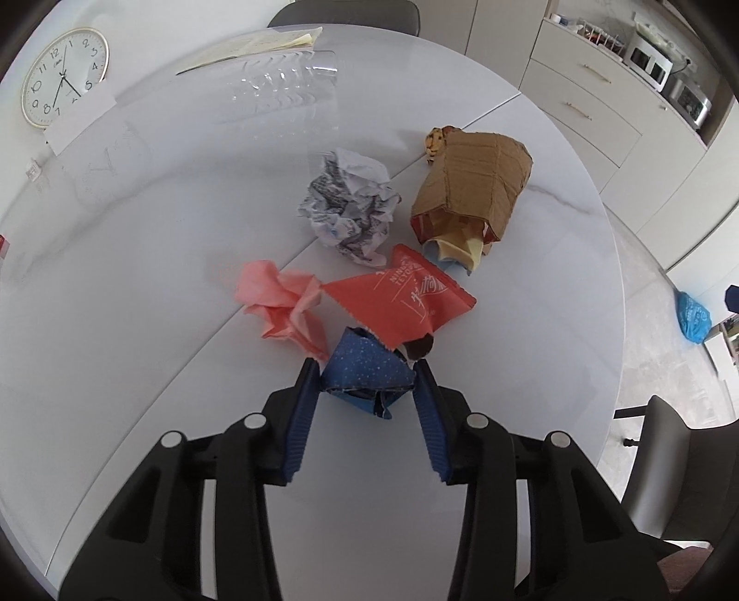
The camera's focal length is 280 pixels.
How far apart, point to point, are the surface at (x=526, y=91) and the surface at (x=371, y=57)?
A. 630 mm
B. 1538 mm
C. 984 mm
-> B
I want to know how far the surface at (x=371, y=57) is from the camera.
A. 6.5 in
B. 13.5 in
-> B
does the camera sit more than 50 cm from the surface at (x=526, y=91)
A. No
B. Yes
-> B
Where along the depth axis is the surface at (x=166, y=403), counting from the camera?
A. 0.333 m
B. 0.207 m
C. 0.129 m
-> C
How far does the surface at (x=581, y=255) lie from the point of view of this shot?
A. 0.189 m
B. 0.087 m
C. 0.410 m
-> A
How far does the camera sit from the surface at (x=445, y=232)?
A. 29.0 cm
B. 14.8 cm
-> B
